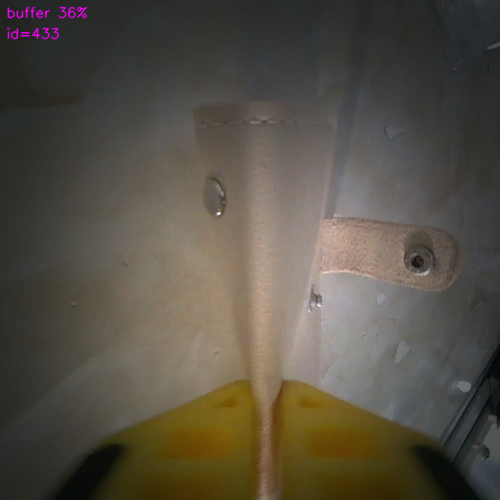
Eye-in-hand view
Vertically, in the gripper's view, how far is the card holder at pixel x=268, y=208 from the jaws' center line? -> 0.044 meters up.
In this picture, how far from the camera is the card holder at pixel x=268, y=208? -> Roughly 0.080 meters.
